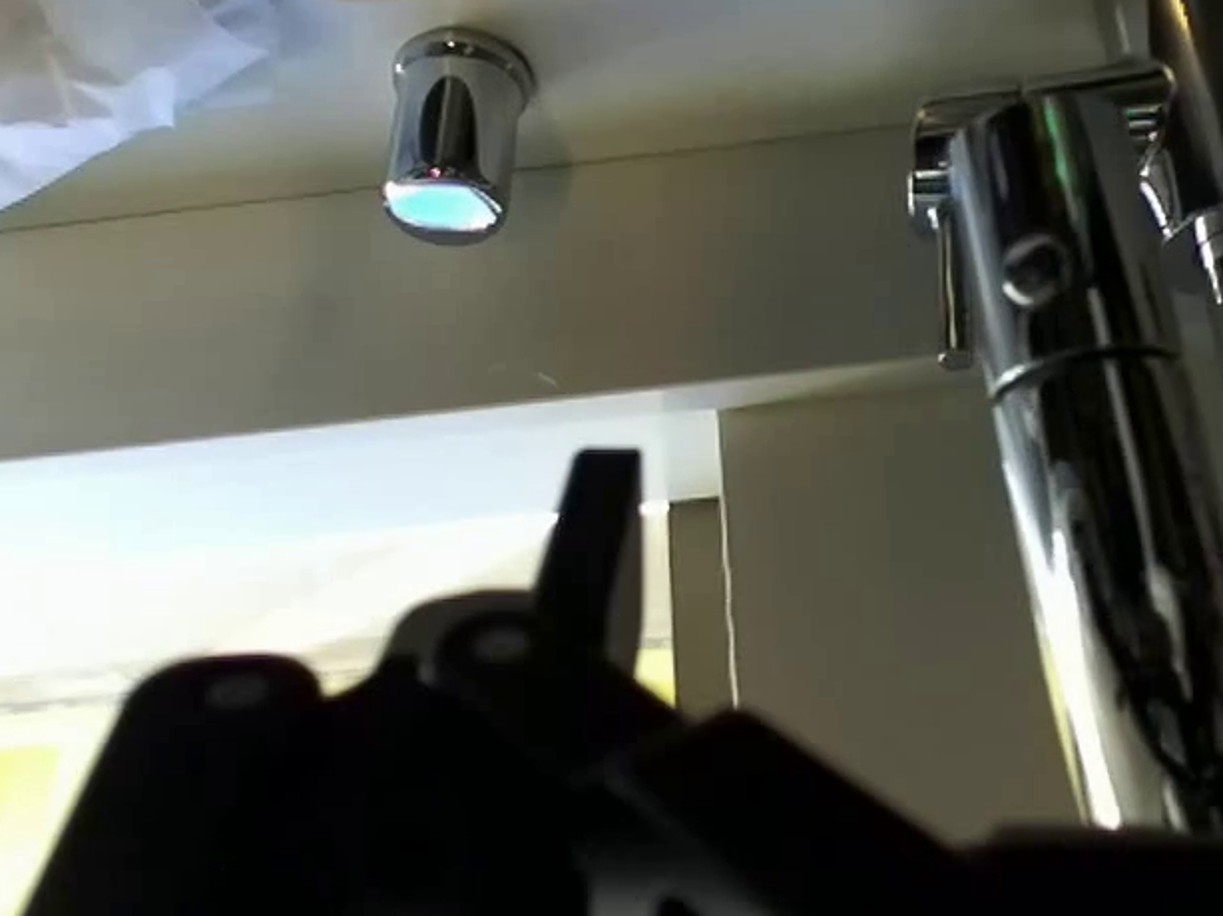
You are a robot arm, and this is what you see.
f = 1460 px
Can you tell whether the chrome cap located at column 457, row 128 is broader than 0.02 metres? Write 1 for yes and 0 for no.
1
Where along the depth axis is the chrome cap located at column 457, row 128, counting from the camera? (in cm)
48 centimetres
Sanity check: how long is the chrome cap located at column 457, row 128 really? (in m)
0.07 metres
